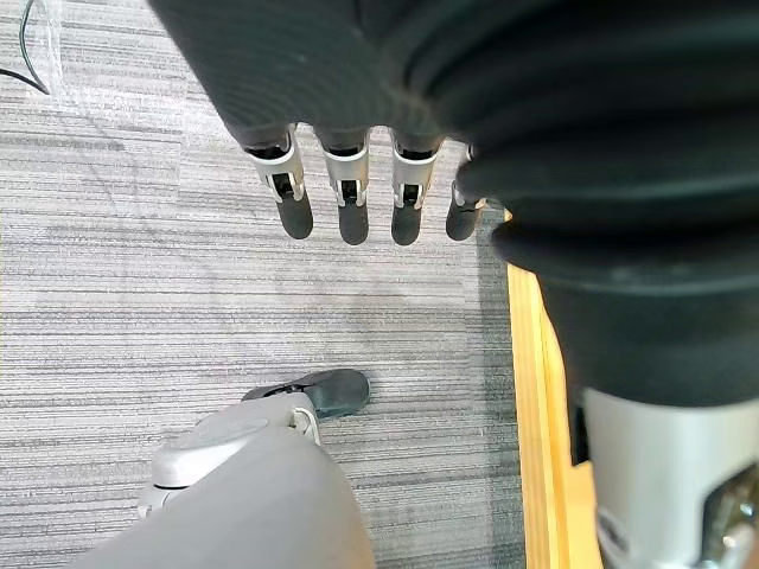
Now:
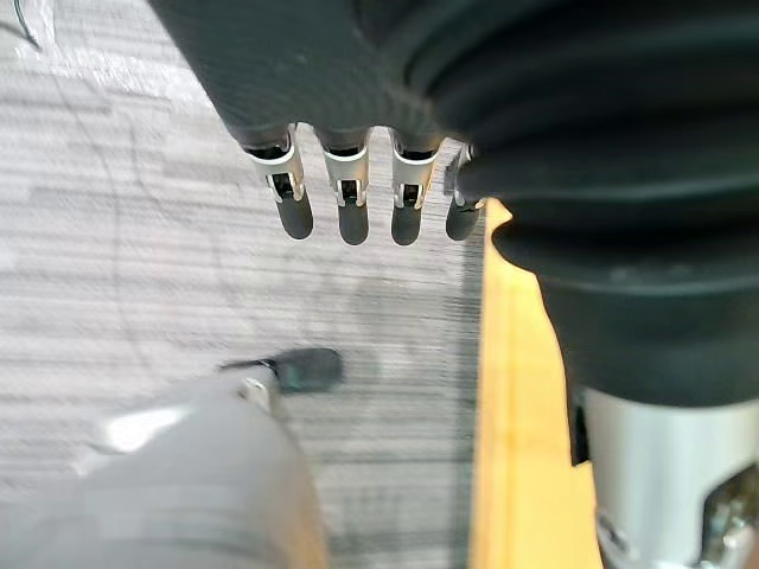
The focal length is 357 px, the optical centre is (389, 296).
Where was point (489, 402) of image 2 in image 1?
[526, 412]
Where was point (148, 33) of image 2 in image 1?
[156, 69]
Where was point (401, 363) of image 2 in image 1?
[425, 379]
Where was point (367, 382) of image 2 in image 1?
[393, 400]
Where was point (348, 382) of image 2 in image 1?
[374, 402]
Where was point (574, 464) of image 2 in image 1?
on the gripper
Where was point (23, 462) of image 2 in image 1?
[51, 508]
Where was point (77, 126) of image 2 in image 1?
[87, 163]
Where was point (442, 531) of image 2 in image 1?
[482, 549]
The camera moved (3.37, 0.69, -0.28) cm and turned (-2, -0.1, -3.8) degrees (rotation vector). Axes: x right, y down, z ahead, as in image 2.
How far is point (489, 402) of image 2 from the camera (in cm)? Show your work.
Match in image 1: (526, 412)
Lens distortion: small
With the camera's turn undone = (526, 412) rotated by (2, 0.1, 3.8) degrees = (518, 407)
Parallax in x = 518 - 489 = 29 px
Pixels from centre = 518 - 389 = 129 px
Depth = (focal length * move right - pixels from centre * move ahead) / parallax = (357 * 3.37 - 129 * (-0.28)) / 29 = (1203.09 - (-36.12)) / 29 = 1239.21 / 29 = 42.7 cm
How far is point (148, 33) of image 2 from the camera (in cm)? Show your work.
Match in image 1: (156, 69)
Lens distortion: small
With the camera's turn undone = (156, 69) rotated by (2, 0.1, 3.8) degrees = (168, 36)
Parallax in x = 168 - 148 = 20 px
Pixels from centre = 168 - 389 = -221 px
Depth = (focal length * move right - pixels from centre * move ahead) / parallax = (357 * 3.37 - (-221) * (-0.28)) / 20 = (1203.09 - 61.88) / 20 = 1141.21 / 20 = 57.1 cm
